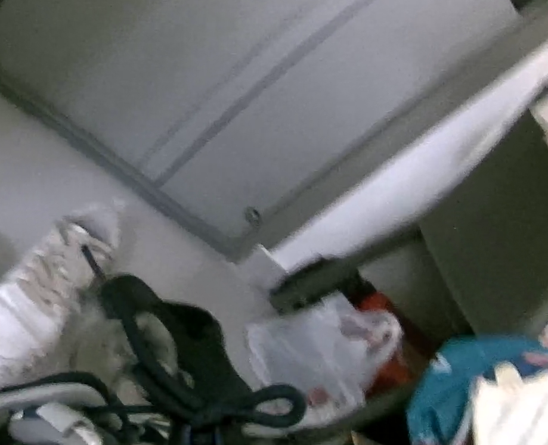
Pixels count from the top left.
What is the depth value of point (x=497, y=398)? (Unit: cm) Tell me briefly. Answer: The estimated depth of point (x=497, y=398) from the camera is 45.5 centimeters.
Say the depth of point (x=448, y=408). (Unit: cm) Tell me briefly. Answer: The estimated depth of point (x=448, y=408) from the camera is 49.4 centimeters.
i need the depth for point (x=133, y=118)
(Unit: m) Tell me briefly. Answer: The depth of point (x=133, y=118) is 0.786 meters.
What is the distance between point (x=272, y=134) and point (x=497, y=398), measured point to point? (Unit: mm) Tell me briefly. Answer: The distance from point (x=272, y=134) to point (x=497, y=398) is 593 millimeters.
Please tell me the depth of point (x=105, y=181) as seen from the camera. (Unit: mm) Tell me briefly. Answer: The distance between the lens and point (x=105, y=181) is 783 millimeters.
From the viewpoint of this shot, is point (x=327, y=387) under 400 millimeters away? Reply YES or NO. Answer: NO
